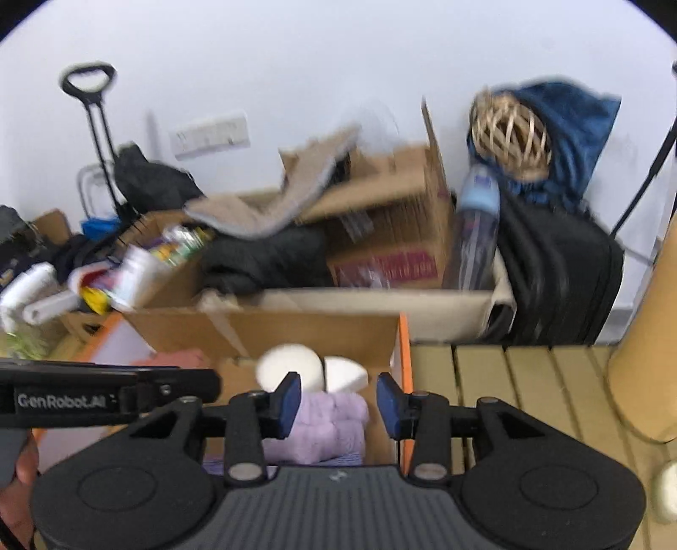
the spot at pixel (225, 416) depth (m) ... 0.087
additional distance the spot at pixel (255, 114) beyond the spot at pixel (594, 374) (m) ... 0.438
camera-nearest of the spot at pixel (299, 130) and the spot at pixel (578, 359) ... spot at pixel (578, 359)
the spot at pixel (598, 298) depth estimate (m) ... 0.429
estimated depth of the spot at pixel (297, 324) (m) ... 0.287
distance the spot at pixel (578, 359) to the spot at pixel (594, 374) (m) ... 0.028
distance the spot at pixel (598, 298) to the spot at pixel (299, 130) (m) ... 0.770
